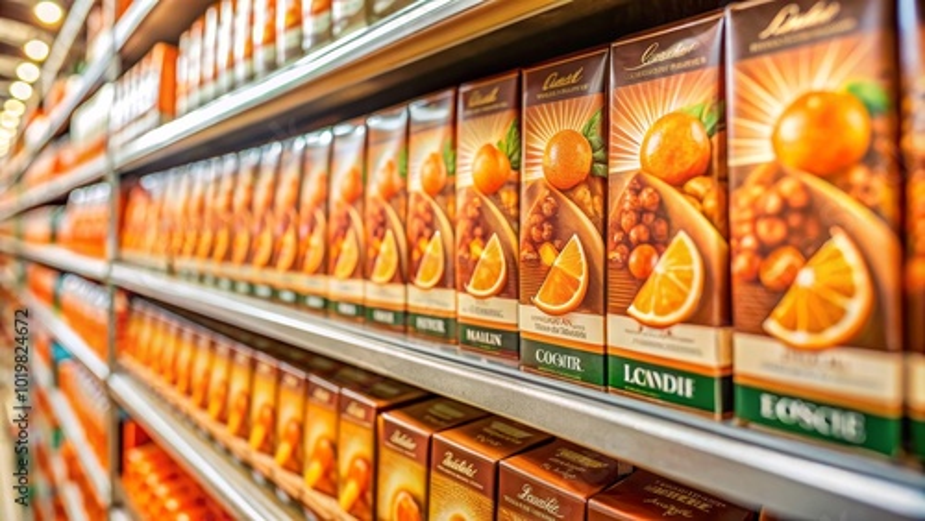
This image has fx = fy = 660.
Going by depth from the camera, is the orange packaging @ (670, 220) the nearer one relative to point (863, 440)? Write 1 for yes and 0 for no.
0
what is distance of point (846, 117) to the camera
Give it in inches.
It's roughly 10.9 in from the lens.
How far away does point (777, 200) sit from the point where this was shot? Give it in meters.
That's 0.296 m.
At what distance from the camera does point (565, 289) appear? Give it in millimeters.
394 mm, roughly.
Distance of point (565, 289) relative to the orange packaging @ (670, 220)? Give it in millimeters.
Estimated: 80 mm.
